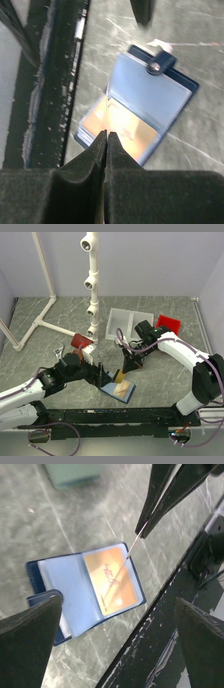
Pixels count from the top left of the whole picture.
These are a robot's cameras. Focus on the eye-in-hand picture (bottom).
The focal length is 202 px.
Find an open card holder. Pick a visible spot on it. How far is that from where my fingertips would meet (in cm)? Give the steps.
Where the fingertips would meet: pixel (117, 600), depth: about 14.9 cm
Open card holder: pixel (67, 587), depth: about 24.0 cm
Ahead = object depth - fingertip depth = 24.0 - 14.9 = 9.1 cm
Right of the fingertips: about -6.2 cm
Down from the fingertips: about -0.5 cm
Total distance = sqrt(ahead^2 + right^2 + down^2) = sqrt(9.1^2 + (-6.2)^2 + (-0.5)^2) = 11.0 cm
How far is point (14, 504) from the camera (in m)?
0.254
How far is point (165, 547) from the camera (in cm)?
38.1
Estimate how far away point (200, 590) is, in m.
0.408
